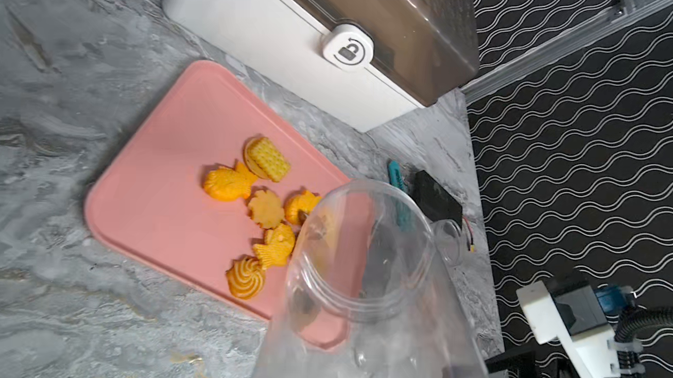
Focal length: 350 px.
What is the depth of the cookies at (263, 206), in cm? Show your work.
True size ≈ 4.4 cm
Edges: (251, 197), (282, 221)
Size in pixels = √((282 - 251)² + (221 - 197)²) = 39 px
Depth = focal length × true size / size in pixels = 350 × 4.4 / 39 = 39.5 cm
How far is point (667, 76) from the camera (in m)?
0.70
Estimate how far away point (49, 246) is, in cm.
26.4
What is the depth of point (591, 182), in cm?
75.8
